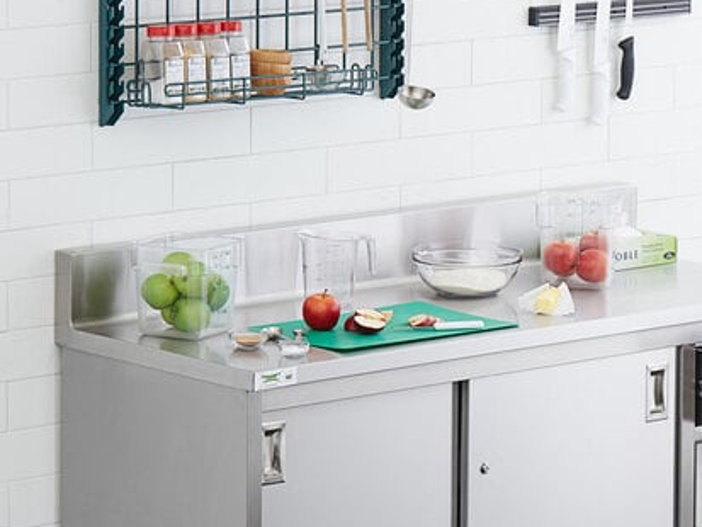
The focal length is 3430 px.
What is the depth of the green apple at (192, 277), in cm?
688.7
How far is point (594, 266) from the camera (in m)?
7.841
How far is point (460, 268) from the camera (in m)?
7.654
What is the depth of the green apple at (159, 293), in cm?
689.2
